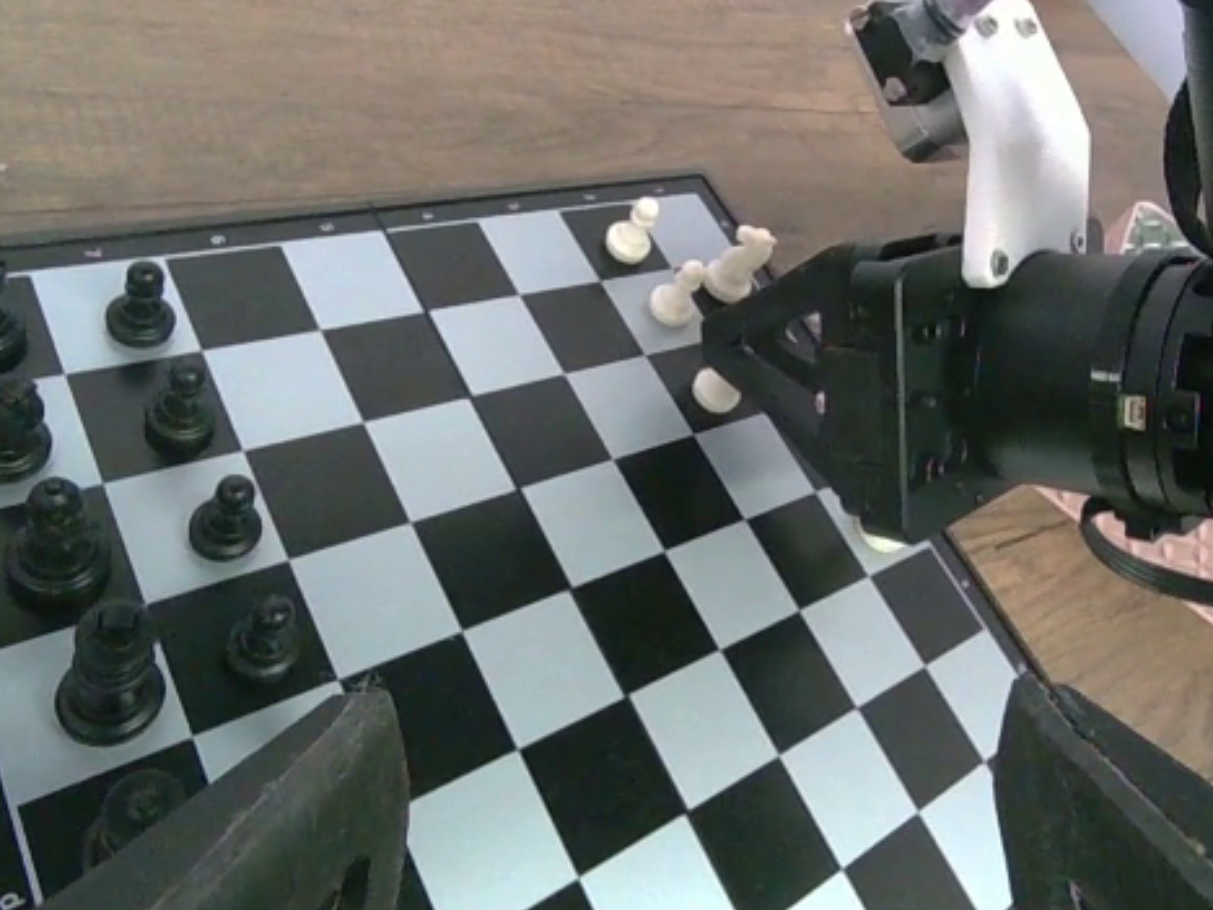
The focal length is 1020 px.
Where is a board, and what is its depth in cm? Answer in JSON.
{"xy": [701, 719], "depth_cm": 26.6}
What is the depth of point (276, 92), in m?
0.35
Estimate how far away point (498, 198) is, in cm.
34.5
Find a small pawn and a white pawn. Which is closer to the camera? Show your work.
Small pawn: at (224, 532), depth ~ 22.9 cm
White pawn: at (631, 234), depth ~ 35.1 cm
Compare the depths: 22.9 < 35.1
Closer to the camera: small pawn
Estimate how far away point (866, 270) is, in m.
0.22
